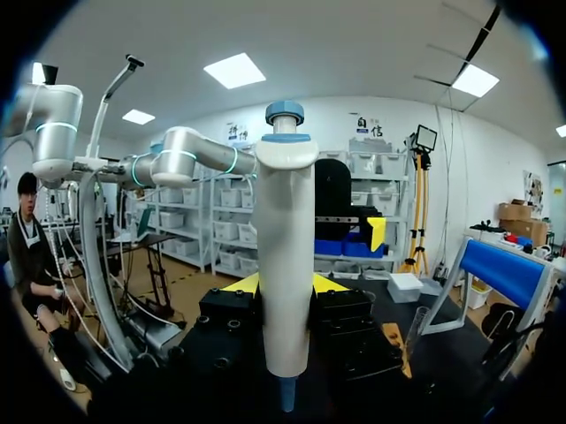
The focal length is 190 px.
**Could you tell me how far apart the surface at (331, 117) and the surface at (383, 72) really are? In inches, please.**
39.6 in

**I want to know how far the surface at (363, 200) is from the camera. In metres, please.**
1.682 m

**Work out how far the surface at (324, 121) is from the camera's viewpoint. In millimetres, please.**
2379 mm

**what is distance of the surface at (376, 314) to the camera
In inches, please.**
18.1 in

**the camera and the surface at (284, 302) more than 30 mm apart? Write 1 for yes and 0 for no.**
1

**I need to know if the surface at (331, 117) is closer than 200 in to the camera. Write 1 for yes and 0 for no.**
1

